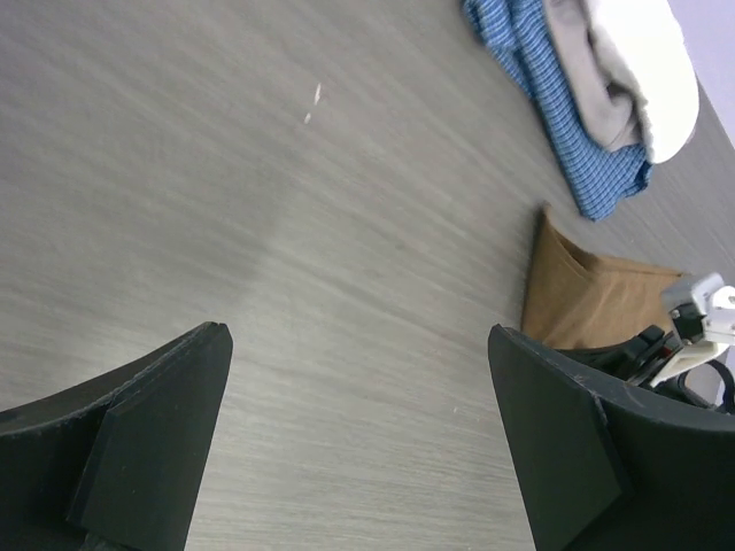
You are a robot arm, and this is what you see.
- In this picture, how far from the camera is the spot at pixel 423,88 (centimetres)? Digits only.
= 33.5
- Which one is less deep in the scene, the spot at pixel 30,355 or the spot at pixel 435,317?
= spot at pixel 30,355
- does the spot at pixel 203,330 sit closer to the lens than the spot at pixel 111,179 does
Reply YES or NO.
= YES.
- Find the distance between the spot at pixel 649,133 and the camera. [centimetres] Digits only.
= 42.9
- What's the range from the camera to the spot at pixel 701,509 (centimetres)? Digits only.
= 5.9
